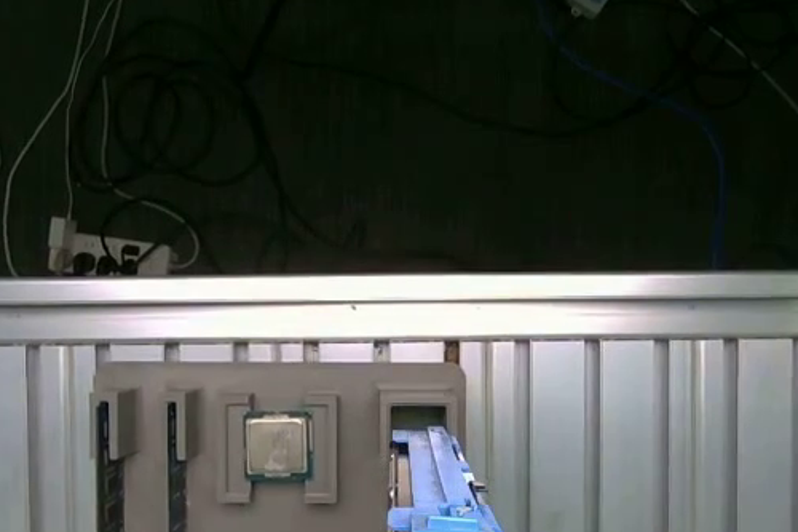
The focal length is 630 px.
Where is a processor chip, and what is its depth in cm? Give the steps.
Pixel: (276, 446)
Edges: (277, 413), (279, 480)
Apparent span = √((279 - 277)² + (480 - 413)²) = 67 px
Actual span ≈ 3.6 cm
Depth = focal length × actual span / apparent span = 630 × 3.6 / 67 = 33.9 cm
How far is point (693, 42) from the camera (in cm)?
118.4
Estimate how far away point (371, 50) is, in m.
1.18
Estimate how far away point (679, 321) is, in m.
0.36
